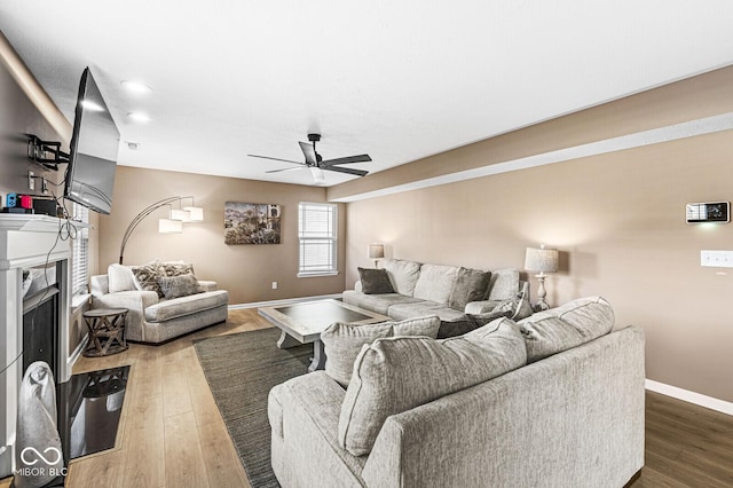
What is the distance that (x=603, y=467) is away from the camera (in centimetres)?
153

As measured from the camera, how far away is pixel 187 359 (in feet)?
11.7

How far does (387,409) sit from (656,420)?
2.57m

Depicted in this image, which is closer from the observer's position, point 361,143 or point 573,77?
point 573,77

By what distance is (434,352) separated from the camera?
114 centimetres

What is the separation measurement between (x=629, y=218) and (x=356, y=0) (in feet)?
9.67

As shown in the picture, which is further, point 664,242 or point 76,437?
point 664,242

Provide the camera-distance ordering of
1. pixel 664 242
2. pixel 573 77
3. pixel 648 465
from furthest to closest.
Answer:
pixel 664 242 > pixel 573 77 > pixel 648 465

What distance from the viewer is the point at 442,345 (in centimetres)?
123

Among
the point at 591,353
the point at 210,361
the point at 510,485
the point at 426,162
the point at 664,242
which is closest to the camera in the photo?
the point at 510,485

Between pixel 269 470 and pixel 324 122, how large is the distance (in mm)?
2796

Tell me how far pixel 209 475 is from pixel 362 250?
515 centimetres

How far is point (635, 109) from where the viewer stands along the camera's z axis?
8.56ft

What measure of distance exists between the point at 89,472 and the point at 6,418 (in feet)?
1.67

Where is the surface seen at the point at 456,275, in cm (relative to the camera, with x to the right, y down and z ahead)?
(115, 40, 430)

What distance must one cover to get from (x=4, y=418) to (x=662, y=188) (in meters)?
4.70

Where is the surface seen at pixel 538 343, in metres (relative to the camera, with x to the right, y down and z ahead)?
(0.74, 0.43, 1.44)

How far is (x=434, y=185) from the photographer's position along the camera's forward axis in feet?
16.6

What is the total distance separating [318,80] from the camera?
7.95 ft

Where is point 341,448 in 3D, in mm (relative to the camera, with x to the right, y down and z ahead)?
(-85, 704, 1156)

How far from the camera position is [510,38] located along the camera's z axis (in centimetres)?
191

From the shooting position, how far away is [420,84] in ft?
8.11
